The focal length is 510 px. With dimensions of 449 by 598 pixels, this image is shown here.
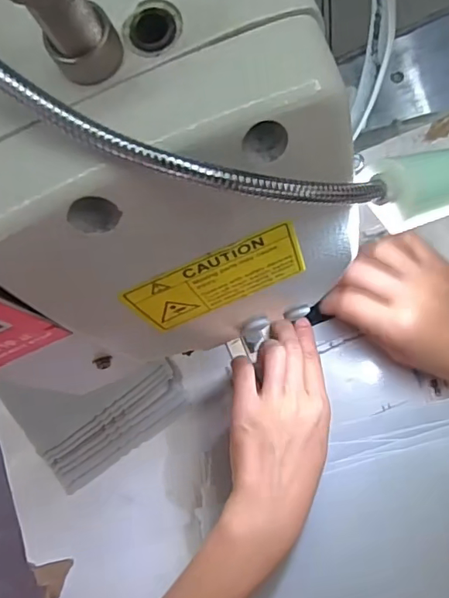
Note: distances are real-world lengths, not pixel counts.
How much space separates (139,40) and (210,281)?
73mm

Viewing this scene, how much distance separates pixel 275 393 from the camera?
0.307 m

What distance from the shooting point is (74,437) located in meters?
0.378

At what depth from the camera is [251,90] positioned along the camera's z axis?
0.137 metres

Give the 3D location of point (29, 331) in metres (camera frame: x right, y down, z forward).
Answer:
(-0.066, 0.014, 0.190)

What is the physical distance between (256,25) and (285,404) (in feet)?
0.699

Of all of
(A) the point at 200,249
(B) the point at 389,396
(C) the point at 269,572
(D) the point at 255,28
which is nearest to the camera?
(D) the point at 255,28

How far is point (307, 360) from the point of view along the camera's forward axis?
0.336 meters

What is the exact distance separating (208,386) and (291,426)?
9.9cm

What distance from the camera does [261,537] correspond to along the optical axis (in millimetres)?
279

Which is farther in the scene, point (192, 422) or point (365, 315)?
point (192, 422)

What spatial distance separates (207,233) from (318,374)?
19.3 centimetres

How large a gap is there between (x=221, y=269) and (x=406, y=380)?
22.1 cm

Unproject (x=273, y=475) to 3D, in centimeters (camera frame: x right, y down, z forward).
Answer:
(3.0, 10.6, 29.0)

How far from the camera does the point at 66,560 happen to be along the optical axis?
36.1 centimetres

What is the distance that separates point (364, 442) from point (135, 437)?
0.556 feet

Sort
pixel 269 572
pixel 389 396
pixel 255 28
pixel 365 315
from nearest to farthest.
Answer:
pixel 255 28, pixel 269 572, pixel 365 315, pixel 389 396

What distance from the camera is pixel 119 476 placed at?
377mm

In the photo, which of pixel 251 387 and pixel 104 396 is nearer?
pixel 251 387

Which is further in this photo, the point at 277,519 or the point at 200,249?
the point at 277,519

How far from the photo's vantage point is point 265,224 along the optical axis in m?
0.170

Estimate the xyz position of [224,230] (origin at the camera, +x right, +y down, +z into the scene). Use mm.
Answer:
(1, -19, 167)

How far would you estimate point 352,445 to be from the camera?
0.334 m
